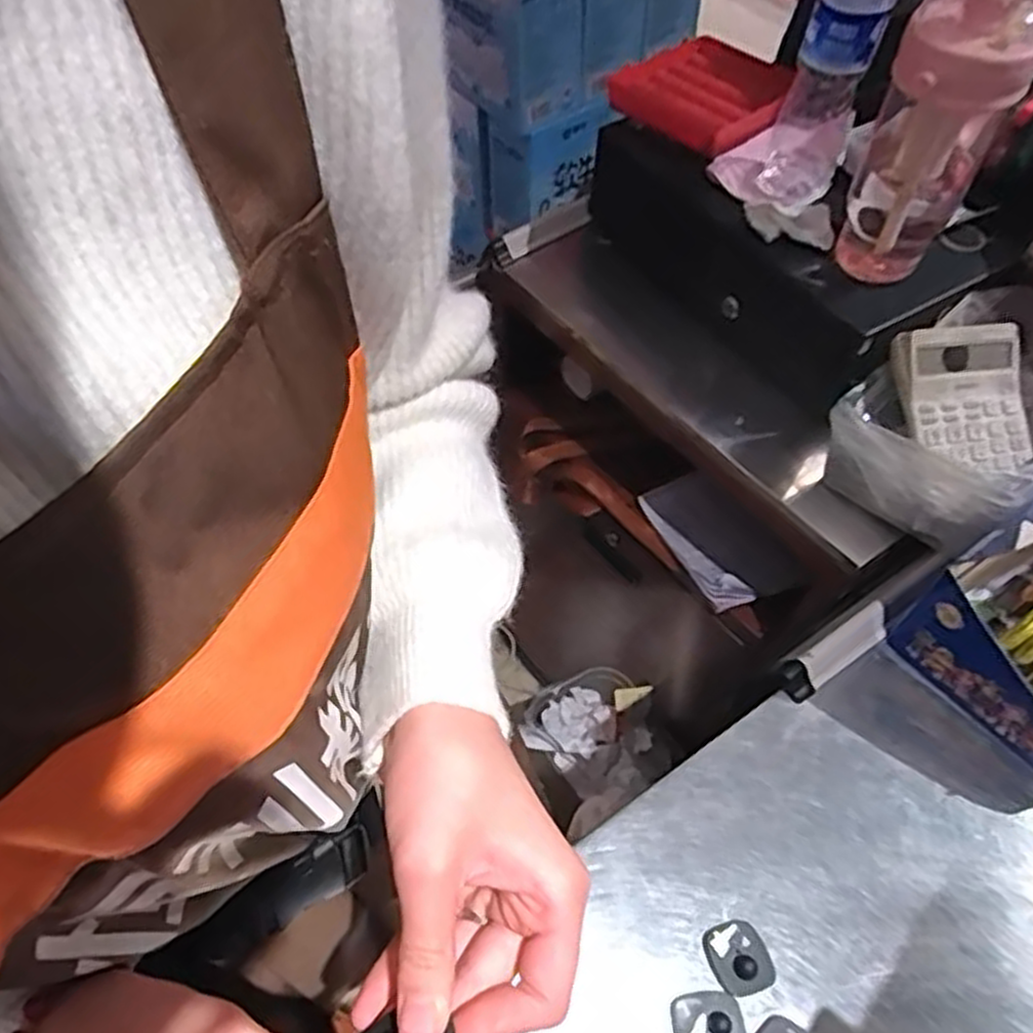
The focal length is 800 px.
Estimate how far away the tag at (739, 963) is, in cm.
55.0
